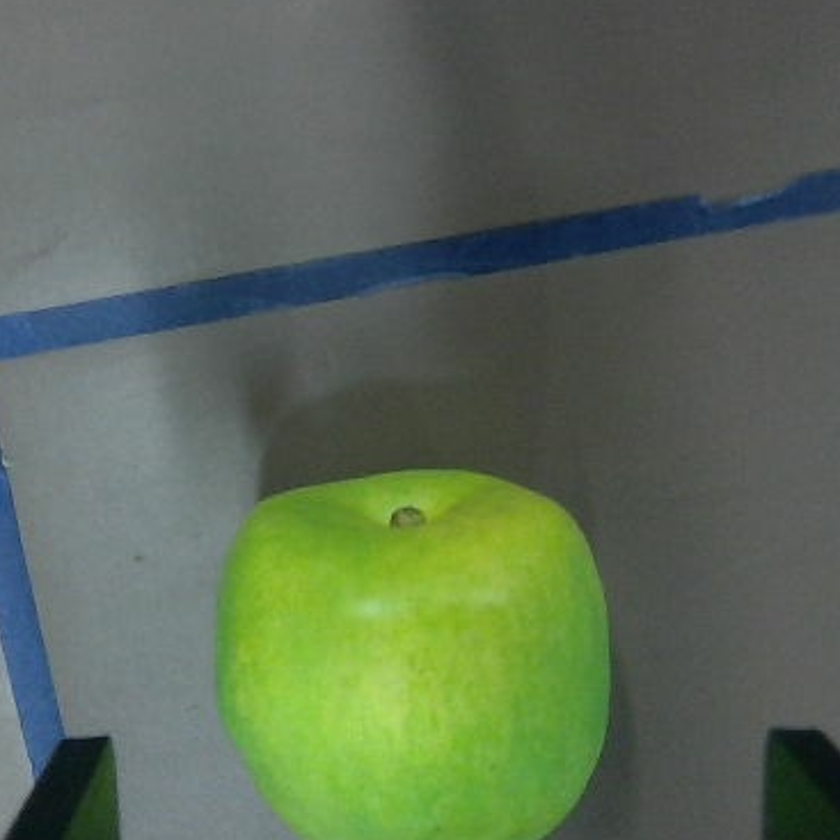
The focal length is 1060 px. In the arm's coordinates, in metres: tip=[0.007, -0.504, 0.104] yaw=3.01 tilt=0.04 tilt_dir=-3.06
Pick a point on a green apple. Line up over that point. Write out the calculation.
Green apple: at (415, 637)
Going straight down, the gripper lands at: (420, 695)
Gap right in the image: about 0.000 m
Gap up in the image: about 0.010 m
Image right, in the arm's axes = (cos(yaw), sin(yaw)) = (cos(3.01), sin(3.01)) = (-0.991, 0.131)
Image up, in the arm's axes = (-sin(yaw), cos(yaw)) = (-0.131, -0.991)
Move = gap right * image right + gap up * image up = 0.000 * (-0.991, 0.131) + 0.010 * (-0.131, -0.991) = (-0.001, -0.010) m
Goal = tip + move = (0.007, -0.504) + (-0.001, -0.010) = (0.006, -0.514) m
Length of the move = sqrt((-0.001)^2 + (-0.010)^2) = 0.010 m
Lined up to begin with (within 0.02 m)? 0.010 < 0.02, so yes
